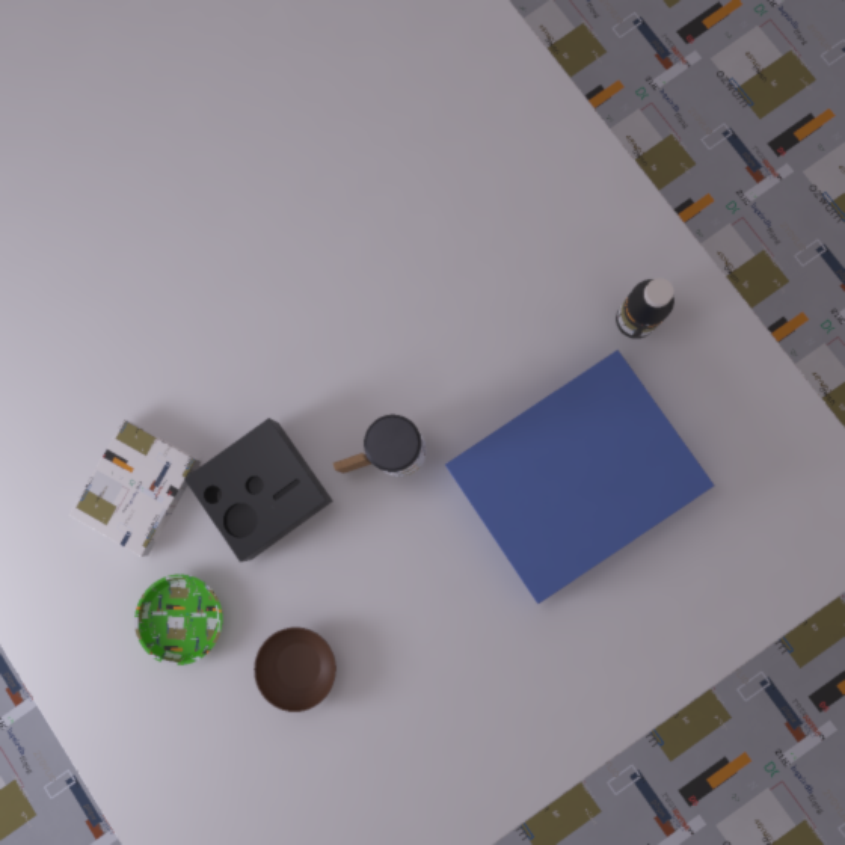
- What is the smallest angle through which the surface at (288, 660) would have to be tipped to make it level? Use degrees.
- 0 degrees.
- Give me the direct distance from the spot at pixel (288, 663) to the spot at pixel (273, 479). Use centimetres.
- 23cm.
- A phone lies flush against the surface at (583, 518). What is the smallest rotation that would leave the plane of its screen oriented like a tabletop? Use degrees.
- 0 degrees.
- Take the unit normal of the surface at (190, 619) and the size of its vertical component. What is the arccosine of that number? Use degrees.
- 0 degrees.
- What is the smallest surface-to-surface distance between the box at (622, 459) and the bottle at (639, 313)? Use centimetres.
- 3cm.
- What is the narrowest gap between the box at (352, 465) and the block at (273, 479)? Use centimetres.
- 3cm.
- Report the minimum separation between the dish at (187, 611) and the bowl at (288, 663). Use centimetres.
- 5cm.
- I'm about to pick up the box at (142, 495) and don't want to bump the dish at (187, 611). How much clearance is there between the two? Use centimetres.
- 4cm.
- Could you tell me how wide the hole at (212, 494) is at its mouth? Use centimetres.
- 2cm.
